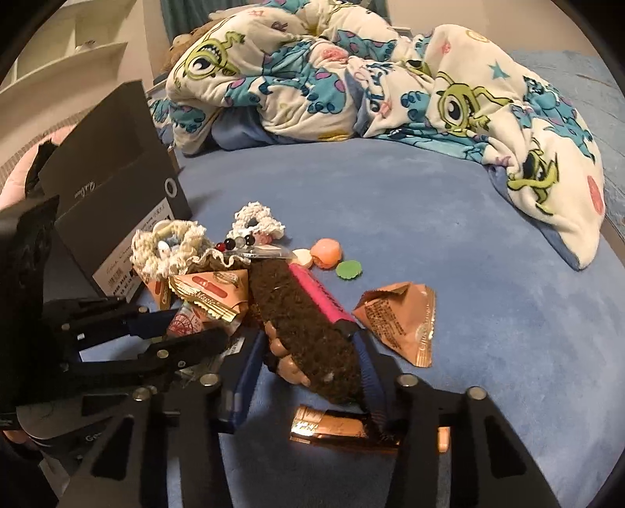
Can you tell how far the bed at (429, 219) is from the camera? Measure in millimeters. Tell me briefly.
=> From the viewpoint of this photo, the bed at (429, 219) is 223 millimeters away.
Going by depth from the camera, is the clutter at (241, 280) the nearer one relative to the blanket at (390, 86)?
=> Yes
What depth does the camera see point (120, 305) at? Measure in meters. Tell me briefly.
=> From where the picture was taken, point (120, 305) is about 0.132 meters away.
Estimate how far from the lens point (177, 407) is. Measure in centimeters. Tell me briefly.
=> Seen from the camera, point (177, 407) lies at a depth of 6.0 centimeters.
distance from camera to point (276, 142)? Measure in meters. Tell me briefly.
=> Seen from the camera, point (276, 142) lies at a depth of 0.578 meters.
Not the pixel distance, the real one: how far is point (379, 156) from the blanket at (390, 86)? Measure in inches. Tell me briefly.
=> Going straight from point (379, 156) to the blanket at (390, 86) covers 9.7 inches.
